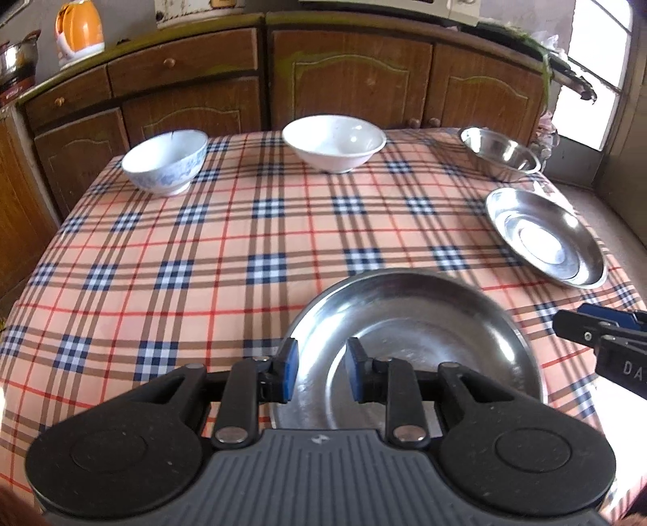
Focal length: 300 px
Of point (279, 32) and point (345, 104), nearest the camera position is point (279, 32).
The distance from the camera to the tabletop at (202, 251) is 32.3 centimetres.
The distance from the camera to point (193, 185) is 41.5 centimetres.
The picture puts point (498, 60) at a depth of 53.1 centimetres.
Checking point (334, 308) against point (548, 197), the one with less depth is point (334, 308).
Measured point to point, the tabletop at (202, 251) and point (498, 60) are 82.1 centimetres apart.
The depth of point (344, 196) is 39.8 centimetres.
